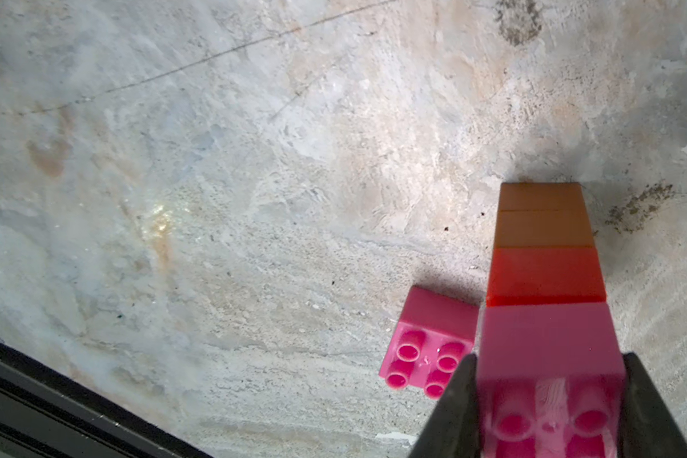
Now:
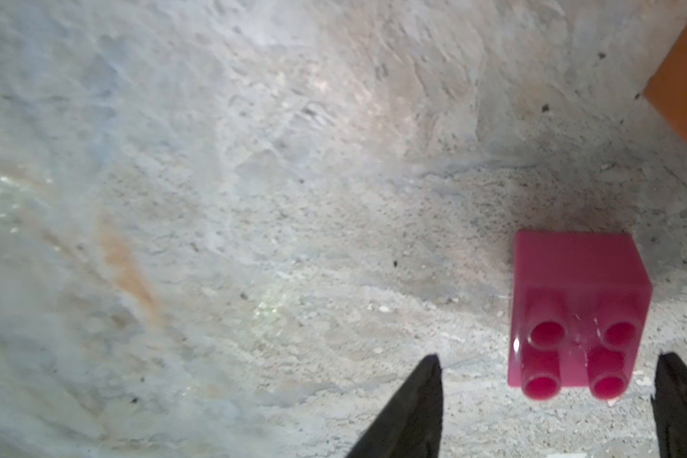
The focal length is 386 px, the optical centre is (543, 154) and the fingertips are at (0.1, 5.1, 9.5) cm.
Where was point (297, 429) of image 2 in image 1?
[224, 367]
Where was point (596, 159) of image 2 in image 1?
[468, 262]
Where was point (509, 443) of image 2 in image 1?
[368, 416]
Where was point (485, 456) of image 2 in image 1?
[348, 420]
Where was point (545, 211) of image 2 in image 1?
[432, 280]
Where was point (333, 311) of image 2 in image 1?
[282, 298]
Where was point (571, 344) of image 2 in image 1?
[420, 361]
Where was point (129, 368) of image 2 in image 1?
[128, 295]
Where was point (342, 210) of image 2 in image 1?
[312, 245]
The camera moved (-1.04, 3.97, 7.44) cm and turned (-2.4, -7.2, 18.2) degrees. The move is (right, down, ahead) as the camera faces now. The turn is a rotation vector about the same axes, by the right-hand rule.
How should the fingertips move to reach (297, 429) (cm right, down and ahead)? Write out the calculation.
In image 1: (224, 367)
Lens distortion: small, but non-square pixels can throw off triangulation
Depth by eye ≈ 12.5 cm
Right of the camera ≈ -8.0 cm
Down from the camera ≈ 8.4 cm
Offset = (right, down, depth) - fingertips = (-8.0, 8.4, 12.5) - (0.1, 5.1, 9.5) = (-8.1, 3.3, 3.0) cm
Would closing now pinch that exact spot? no
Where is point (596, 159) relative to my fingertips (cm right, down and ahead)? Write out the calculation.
In image 1: (468, 262)
Lens distortion: small, but non-square pixels can throw off triangulation
Depth by eye ≈ 9.4 cm
Right of the camera = (x - centre x) * depth / focal length = (596 - 543) * 9.4 / 386 = 1.3 cm
Down from the camera = (y - centre y) * depth / focal length = (159 - 154) * 9.4 / 386 = 0.1 cm
Offset = (right, down, depth) - fingertips = (1.3, 0.1, 9.4) - (0.1, 5.1, 9.5) = (1.2, -5.0, -0.1) cm
Would closing now pinch that exact spot? no
